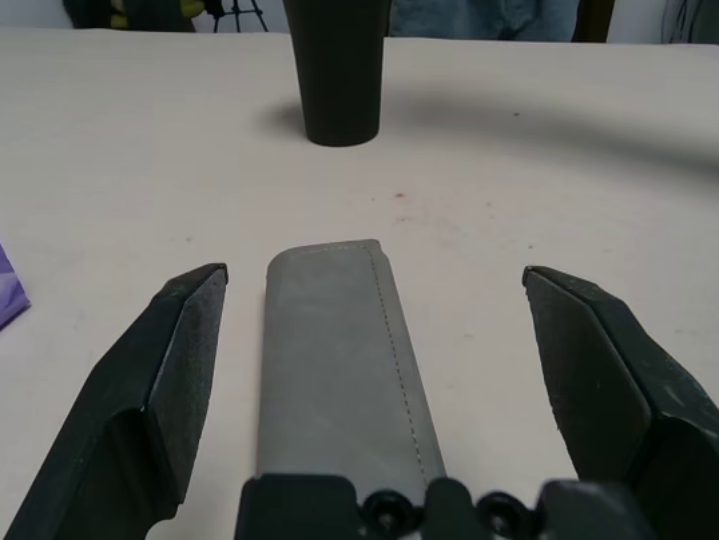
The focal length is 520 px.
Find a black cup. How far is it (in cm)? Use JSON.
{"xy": [338, 26], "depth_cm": 35.0}
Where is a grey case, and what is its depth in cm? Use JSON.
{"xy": [344, 409], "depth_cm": 17.0}
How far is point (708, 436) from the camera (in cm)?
6.8
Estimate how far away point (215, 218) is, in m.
0.329
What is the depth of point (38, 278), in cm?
28.7
